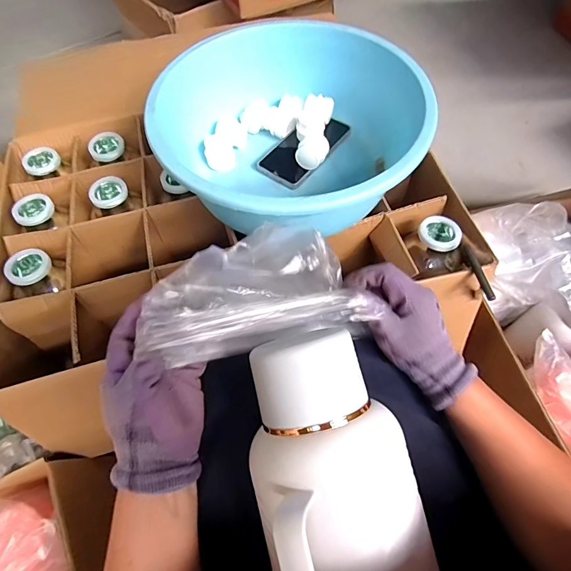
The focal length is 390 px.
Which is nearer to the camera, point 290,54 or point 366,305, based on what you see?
point 366,305

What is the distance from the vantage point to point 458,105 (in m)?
1.556

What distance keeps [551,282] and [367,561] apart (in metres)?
0.597

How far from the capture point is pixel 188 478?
301 millimetres

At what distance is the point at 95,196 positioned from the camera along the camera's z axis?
597 mm

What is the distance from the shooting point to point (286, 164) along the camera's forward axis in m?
0.650

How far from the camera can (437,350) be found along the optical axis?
356mm

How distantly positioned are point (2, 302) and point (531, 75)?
184.9 centimetres

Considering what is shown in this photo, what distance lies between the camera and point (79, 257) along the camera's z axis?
0.590 m

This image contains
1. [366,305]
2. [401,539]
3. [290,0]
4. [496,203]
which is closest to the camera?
[401,539]

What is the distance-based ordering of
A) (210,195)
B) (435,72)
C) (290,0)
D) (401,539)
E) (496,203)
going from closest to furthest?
(401,539) < (210,195) < (290,0) < (496,203) < (435,72)

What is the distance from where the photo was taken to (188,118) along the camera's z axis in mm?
589

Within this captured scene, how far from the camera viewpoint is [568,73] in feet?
4.855

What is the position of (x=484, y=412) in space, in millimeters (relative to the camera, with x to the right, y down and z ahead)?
(178, 114, 347)

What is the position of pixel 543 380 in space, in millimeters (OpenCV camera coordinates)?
(381, 140, 575)

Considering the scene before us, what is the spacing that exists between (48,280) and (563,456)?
2.097 feet

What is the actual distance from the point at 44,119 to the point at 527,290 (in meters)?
0.943

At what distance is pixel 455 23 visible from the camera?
1.628m

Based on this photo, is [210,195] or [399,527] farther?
[210,195]

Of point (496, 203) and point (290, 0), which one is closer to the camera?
point (290, 0)

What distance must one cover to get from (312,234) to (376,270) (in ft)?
0.231

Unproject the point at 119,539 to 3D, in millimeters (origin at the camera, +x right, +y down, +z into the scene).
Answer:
(-121, 186, 284)

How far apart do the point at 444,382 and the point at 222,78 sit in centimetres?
53.3
